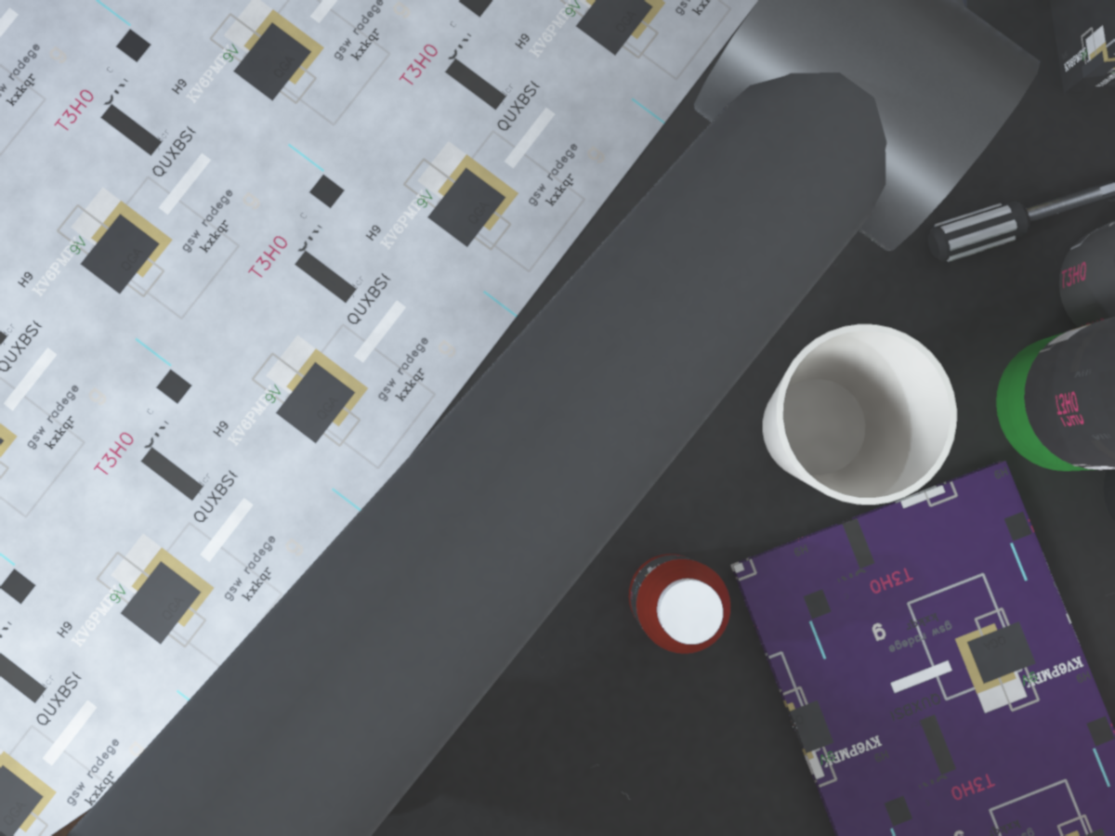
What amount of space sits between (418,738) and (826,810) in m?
0.448

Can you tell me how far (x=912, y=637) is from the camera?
66.5cm

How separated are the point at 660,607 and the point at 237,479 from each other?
2.766 feet

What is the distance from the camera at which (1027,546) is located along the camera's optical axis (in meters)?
0.669

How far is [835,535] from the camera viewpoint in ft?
2.192

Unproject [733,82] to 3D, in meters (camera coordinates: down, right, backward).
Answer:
(-0.099, 0.052, -0.360)

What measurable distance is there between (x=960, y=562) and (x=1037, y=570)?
0.140ft

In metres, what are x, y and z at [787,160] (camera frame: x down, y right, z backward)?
(-0.071, 0.063, -0.336)

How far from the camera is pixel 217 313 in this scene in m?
1.336

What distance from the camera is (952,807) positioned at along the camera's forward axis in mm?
659

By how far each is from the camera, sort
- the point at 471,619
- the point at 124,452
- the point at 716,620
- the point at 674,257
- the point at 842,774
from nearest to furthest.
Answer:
the point at 471,619, the point at 674,257, the point at 716,620, the point at 842,774, the point at 124,452

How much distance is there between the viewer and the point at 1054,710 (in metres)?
0.663

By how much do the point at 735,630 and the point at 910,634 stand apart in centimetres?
9.5

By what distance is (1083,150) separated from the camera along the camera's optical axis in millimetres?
696

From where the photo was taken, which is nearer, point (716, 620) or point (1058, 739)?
point (716, 620)

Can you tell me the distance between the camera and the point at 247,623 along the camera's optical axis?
1.314 metres
